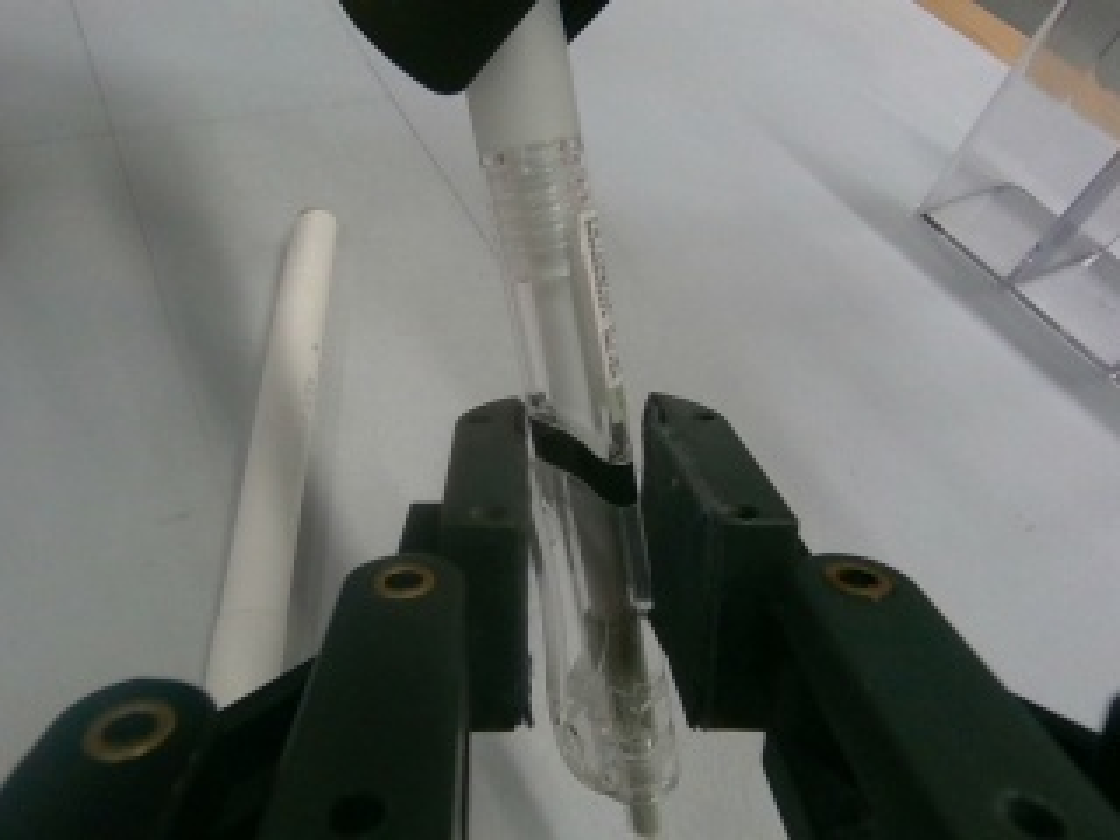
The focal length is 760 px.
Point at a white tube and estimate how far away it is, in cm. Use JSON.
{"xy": [246, 656], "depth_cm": 13.0}
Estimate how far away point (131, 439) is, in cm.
17.2
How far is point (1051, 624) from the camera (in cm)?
17.7
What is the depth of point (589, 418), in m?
0.090
